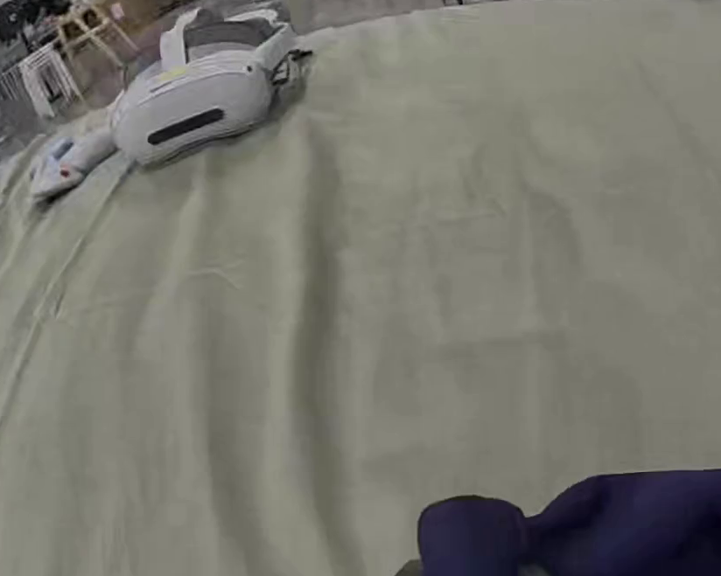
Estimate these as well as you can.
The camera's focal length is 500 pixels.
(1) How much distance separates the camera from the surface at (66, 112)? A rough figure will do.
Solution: 132 inches
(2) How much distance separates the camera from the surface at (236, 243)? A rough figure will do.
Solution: 12 inches
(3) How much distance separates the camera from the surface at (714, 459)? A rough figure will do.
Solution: 6 inches
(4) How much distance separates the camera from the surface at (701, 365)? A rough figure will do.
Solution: 7 inches
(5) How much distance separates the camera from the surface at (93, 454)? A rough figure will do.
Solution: 9 inches
